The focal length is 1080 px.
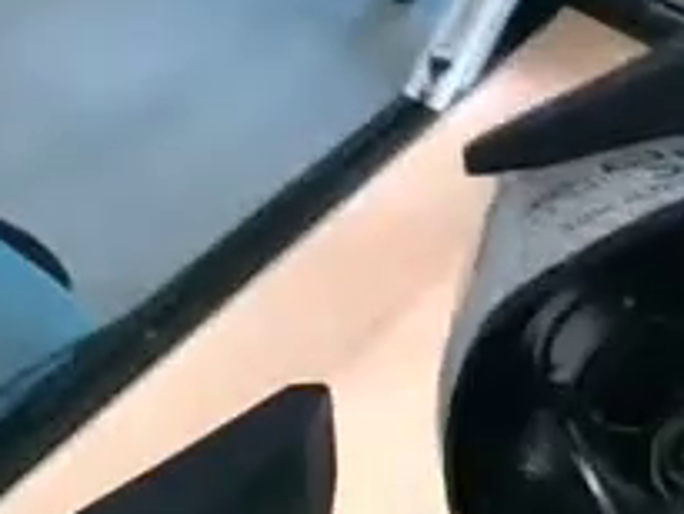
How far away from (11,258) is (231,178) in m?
1.158

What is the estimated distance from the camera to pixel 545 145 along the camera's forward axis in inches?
5.79

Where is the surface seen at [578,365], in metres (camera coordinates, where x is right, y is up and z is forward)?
(0.024, -0.011, 0.107)

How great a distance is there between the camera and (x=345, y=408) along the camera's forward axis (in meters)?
0.368

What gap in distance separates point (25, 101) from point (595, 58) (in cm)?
130.4

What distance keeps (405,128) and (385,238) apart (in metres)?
0.062

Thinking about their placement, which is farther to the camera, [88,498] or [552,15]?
[552,15]

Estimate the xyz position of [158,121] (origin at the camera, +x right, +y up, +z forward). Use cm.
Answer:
(-25.1, 19.5, 165.1)

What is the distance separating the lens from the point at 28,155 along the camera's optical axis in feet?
5.219

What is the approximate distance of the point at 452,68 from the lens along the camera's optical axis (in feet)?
1.543

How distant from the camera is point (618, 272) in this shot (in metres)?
0.104

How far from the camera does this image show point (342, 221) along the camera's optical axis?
1.396ft

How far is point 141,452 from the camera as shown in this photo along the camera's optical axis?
357 millimetres

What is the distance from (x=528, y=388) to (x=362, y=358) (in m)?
0.275

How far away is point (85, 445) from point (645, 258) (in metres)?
0.283

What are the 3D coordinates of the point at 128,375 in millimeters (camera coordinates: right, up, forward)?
(-66, -39, 377)

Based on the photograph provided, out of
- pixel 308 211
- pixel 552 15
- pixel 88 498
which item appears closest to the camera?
pixel 88 498

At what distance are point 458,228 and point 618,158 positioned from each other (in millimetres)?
288

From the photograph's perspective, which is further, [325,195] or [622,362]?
[325,195]

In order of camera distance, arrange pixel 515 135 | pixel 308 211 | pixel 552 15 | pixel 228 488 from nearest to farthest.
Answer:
pixel 228 488 < pixel 515 135 < pixel 308 211 < pixel 552 15

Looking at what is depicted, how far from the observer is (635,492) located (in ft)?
0.351

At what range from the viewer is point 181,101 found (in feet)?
5.524
